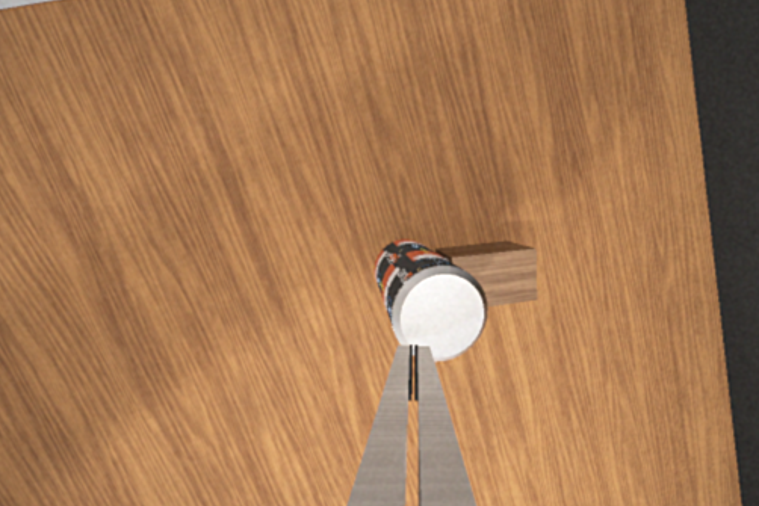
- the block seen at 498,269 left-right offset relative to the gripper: 6.5 cm to the right
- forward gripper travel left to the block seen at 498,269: 11.0 cm
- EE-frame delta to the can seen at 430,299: 0.8 cm to the right, 2.0 cm up and 1.8 cm forward
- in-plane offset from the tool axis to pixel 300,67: 8.7 cm to the left and 16.1 cm up
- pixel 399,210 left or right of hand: Left
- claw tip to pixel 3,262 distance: 30.8 cm
